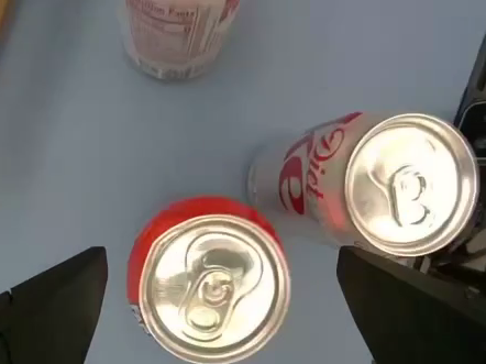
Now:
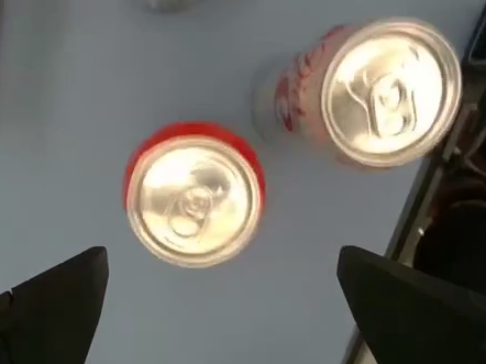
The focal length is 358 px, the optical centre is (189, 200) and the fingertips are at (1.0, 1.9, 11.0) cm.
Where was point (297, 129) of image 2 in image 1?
[310, 210]
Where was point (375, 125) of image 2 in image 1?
[396, 213]
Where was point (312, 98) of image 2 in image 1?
[334, 181]
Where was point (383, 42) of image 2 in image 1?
[401, 132]
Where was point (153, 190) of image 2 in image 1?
[169, 272]
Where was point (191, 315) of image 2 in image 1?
out of view
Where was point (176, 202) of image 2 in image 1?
[194, 288]
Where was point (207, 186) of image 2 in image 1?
[229, 267]
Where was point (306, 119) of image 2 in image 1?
[323, 201]
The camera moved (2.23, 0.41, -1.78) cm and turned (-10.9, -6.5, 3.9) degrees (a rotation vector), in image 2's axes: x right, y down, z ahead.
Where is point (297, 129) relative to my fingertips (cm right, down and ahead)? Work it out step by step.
Same point in image 1: (310, 210)
Lens distortion: small
Corrected for the turn = (310, 210) rotated by (10.9, 6.5, -3.9) degrees = (358, 130)
Parallax in x = 358 - 297 = 61 px
Pixels from centre = 358 - 189 = 169 px
Depth = (focal length * move right - pixels from centre * move ahead) / parallax = (358 * 2.23 - 169 * (-1.78)) / 61 = (798.34 - (-300.82)) / 61 = 1099.16 / 61 = 18.0 cm
Right of the camera = (x - centre x) * depth / focal length = (297 - 189) * 18.0 / 358 = 5.4 cm
Down from the camera = (y - centre y) * depth / focal length = (129 - 200) * 18.0 / 358 = -3.6 cm
From the fingertips = (right, down, depth) - fingertips = (5.4, -3.6, 18.0) - (1.0, 1.9, 11.0) = (4.4, -5.5, 7.0) cm
Would closing now pinch that exact spot? no
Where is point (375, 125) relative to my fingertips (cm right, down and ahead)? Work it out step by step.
Same point in image 1: (396, 213)
Lens distortion: small
Corrected for the turn = (396, 213) rotated by (10.9, 6.5, -3.9) degrees = (456, 126)
Parallax in x = 456 - 375 = 81 px
Pixels from centre = 456 - 189 = 267 px
Depth = (focal length * move right - pixels from centre * move ahead) / parallax = (358 * 2.23 - 267 * (-1.78)) / 81 = (798.34 - (-475.26)) / 81 = 1273.6 / 81 = 15.7 cm
Right of the camera = (x - centre x) * depth / focal length = (375 - 189) * 15.7 / 358 = 8.2 cm
Down from the camera = (y - centre y) * depth / focal length = (125 - 200) * 15.7 / 358 = -3.3 cm
From the fingertips = (right, down, depth) - fingertips = (8.2, -3.3, 15.7) - (1.0, 1.9, 11.0) = (7.2, -5.2, 4.7) cm
Would closing now pinch that exact spot? no
